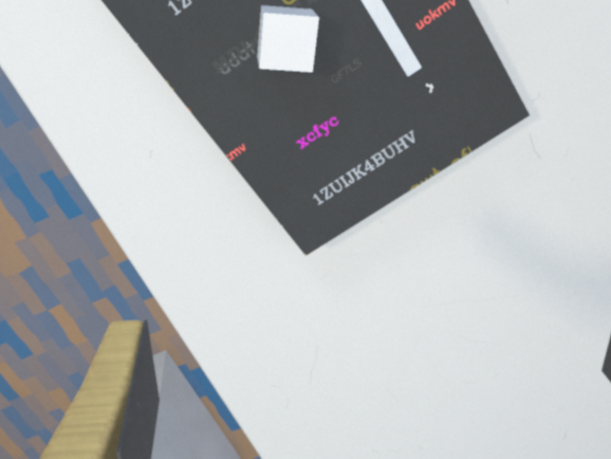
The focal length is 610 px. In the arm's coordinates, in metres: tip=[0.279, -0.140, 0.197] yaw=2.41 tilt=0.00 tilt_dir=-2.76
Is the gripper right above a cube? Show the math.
Cube: pixel (287, 38)
Going straight down, the gripper lands at: (287, 75)
Error right in the picture ≈ -0.001 m
Error up in the picture ≈ 0.026 m
Picture right, in the arm's axes = (cos(yaw), sin(yaw)) = (cos(2.41), sin(2.41)) = (-0.744, 0.668)
Picture up, in the arm's axes = (-sin(yaw), cos(yaw)) = (-0.668, -0.744)
Move = error right * picture right + error up * picture up = -0.001 * (-0.744, 0.668) + 0.026 * (-0.668, -0.744) = (-0.017, -0.020) m
Target = tip + move = (0.279, -0.140) + (-0.017, -0.020) = (0.262, -0.160) m
Distance to move = sqrt((-0.017)^2 + (-0.020)^2) = 0.026 m
Lined up (within 0.02 m)? 0.026 >= 0.02, so no
